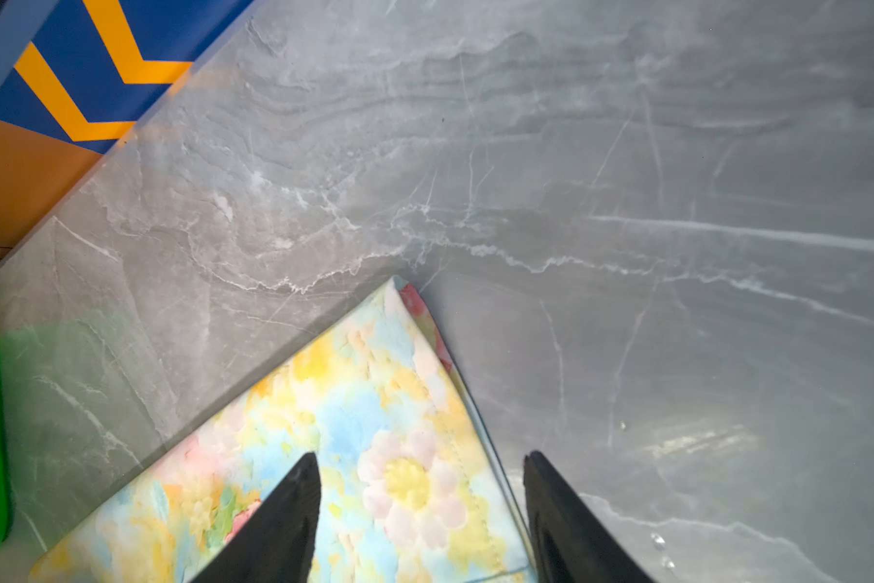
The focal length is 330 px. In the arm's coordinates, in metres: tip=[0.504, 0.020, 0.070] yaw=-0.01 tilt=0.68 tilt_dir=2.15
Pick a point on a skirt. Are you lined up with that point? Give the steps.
Skirt: at (369, 402)
Going straight down, the gripper lands at: (464, 418)
Gap right in the image ≈ -0.046 m
Gap up in the image ≈ 0.003 m
Image right, in the arm's axes = (cos(yaw), sin(yaw)) = (cos(-0.01), sin(-0.01)) = (1.000, -0.010)
Image up, in the arm's axes = (-sin(yaw), cos(yaw)) = (0.010, 1.000)
Move = gap right · image right + gap up · image up = -0.046 · (1.000, -0.010) + 0.003 · (0.010, 1.000) = (-0.046, 0.003) m
New position = tip + move = (0.504, 0.020) + (-0.046, 0.003) = (0.458, 0.023) m
Length of the move = √((-0.046)² + 0.003²) = 0.046 m
Lined up (within 0.02 m)? 0.046 ≥ 0.02, so no
